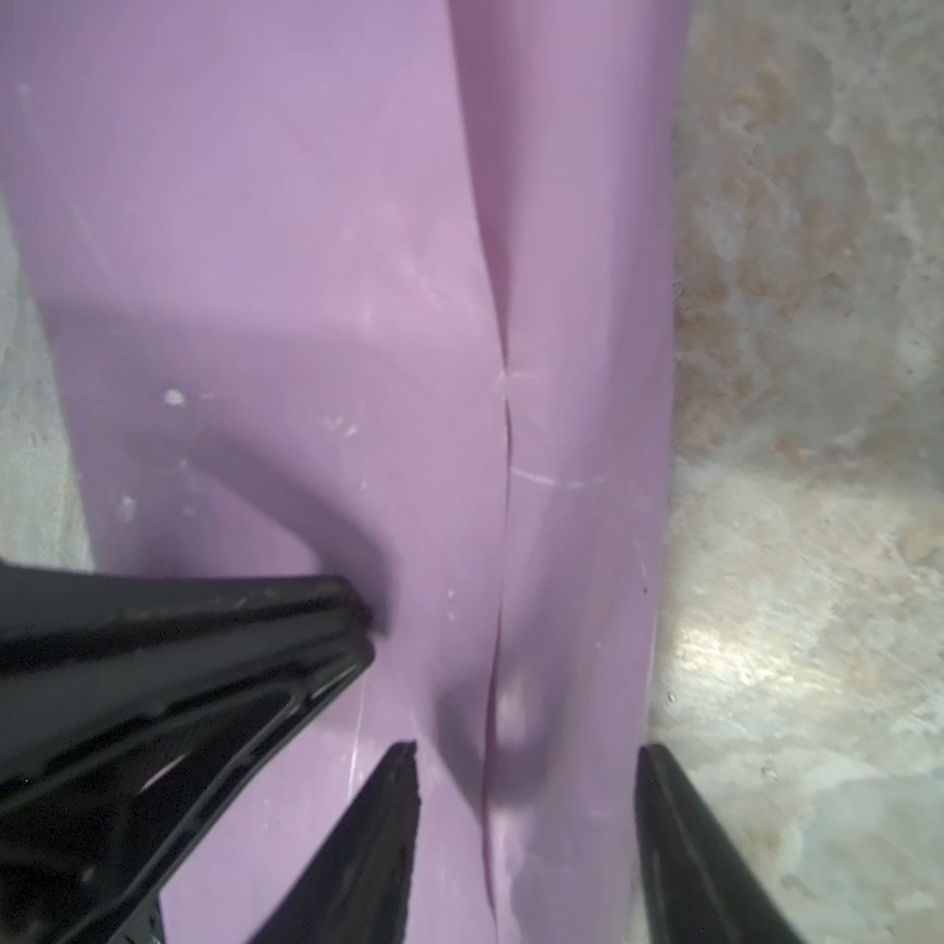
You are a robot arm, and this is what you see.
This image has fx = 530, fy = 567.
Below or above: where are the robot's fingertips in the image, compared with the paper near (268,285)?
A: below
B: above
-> A
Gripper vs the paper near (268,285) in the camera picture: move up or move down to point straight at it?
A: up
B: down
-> A
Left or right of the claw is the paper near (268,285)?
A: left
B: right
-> A
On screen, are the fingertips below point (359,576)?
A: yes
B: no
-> A
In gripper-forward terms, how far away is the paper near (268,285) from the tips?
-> 2.3 cm
